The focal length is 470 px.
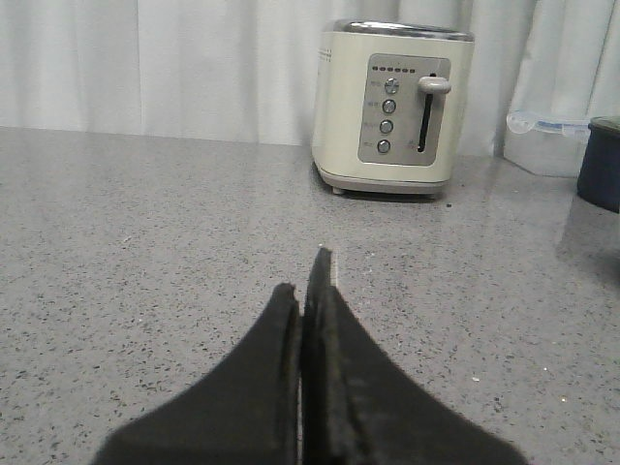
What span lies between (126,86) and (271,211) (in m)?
0.394

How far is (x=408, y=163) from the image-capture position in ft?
1.645

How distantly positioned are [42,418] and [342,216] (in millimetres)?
311

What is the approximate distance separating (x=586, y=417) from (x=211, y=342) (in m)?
0.193

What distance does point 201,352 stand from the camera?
0.257 meters

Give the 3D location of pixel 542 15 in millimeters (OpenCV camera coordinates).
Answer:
(346, -292, 714)

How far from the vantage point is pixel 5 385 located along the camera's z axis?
0.736ft

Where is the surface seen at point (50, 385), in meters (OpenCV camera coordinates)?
(-0.123, 0.082, 0.226)

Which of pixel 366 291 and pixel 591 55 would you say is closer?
pixel 366 291

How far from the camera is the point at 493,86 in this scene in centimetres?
74.4

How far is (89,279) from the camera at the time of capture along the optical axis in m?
0.323

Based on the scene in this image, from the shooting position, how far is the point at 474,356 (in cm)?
27.1

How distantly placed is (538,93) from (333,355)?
2.619 feet

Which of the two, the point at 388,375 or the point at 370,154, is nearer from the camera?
the point at 388,375

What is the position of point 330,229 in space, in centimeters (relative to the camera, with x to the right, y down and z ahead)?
(1.8, 1.7, 43.6)

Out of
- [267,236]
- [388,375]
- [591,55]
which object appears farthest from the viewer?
[591,55]

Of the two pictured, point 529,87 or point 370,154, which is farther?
point 529,87

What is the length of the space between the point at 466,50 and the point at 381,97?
9.4cm

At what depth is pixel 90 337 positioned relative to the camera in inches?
10.34

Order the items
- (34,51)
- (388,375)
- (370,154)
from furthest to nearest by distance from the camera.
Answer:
(34,51)
(370,154)
(388,375)

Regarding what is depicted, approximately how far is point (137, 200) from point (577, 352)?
39.3 centimetres

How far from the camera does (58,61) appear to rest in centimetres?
70.3

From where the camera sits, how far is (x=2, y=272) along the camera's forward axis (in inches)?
12.72
